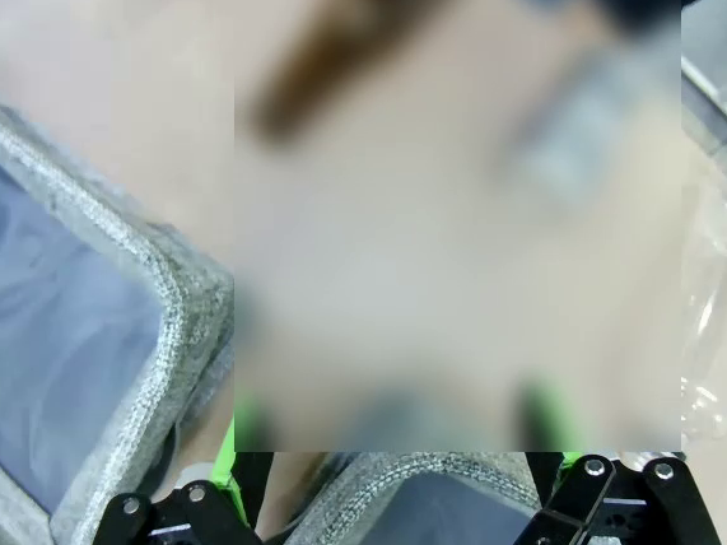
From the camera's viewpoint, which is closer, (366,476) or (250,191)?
(366,476)

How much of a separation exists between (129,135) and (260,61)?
3.67 inches

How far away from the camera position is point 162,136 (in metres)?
0.256

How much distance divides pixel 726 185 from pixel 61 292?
1.582ft

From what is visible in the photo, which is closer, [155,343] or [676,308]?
[155,343]

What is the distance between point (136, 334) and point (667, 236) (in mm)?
343

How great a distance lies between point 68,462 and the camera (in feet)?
0.712

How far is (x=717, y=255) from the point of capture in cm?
28.3

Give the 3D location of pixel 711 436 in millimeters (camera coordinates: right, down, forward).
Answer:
(260, 120, 263)

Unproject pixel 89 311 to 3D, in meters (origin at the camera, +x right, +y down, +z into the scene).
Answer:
(-0.154, 0.020, 0.230)

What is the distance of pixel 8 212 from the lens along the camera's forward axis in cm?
23.2

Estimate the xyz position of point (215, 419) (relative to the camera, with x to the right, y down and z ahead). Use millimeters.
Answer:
(-80, 79, 234)

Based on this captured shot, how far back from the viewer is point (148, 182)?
9.90 inches

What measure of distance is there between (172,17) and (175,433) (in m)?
0.266

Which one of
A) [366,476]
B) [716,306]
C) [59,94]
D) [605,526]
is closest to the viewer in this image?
[605,526]

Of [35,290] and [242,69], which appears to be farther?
[242,69]

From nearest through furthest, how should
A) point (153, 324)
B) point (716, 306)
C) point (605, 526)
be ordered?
point (605, 526)
point (153, 324)
point (716, 306)

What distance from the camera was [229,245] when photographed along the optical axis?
25.0 cm

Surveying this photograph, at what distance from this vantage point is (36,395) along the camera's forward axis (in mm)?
220

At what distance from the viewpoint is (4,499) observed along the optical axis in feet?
0.665

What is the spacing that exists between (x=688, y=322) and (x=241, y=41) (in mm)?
358

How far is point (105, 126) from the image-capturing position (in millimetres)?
253
